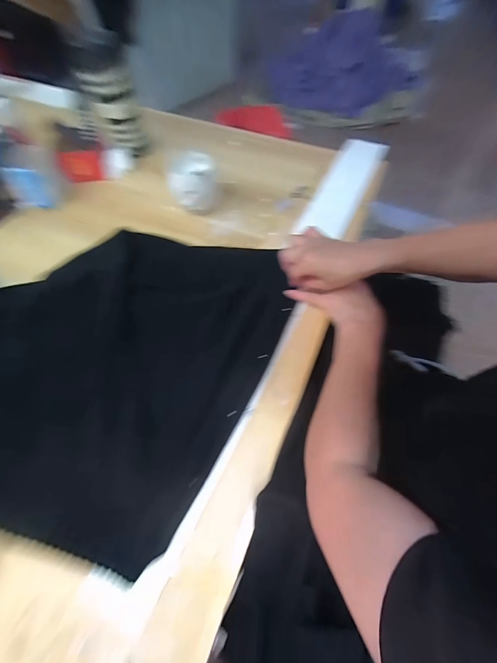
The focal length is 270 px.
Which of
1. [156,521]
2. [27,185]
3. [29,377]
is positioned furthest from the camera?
[27,185]

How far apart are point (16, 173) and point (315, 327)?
599 millimetres

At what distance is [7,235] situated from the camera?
0.522m

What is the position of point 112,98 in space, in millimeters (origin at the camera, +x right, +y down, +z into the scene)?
(-258, -442, 515)

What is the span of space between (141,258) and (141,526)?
0.368 m

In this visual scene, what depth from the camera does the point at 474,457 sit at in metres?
0.264

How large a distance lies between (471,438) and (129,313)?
0.438m

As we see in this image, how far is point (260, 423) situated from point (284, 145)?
23.79 inches

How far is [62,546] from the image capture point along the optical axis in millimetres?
297

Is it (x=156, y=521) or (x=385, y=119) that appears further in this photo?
(x=385, y=119)

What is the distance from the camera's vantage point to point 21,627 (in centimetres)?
26.9

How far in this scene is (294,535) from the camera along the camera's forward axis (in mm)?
301

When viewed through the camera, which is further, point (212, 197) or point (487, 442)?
point (212, 197)

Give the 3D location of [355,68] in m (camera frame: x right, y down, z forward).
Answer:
(0.704, -1.738, 1.795)

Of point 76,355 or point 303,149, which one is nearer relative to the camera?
point 76,355

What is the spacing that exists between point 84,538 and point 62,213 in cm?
57.4

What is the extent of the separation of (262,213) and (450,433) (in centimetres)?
46.0

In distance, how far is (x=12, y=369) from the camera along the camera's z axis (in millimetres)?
342

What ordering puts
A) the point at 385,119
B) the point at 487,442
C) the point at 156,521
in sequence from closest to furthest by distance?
the point at 487,442 < the point at 156,521 < the point at 385,119

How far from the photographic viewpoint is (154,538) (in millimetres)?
300

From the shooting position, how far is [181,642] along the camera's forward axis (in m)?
0.261

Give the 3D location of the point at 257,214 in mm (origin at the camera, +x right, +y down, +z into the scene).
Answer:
(17, -230, 536)

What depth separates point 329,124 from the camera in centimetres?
186.9
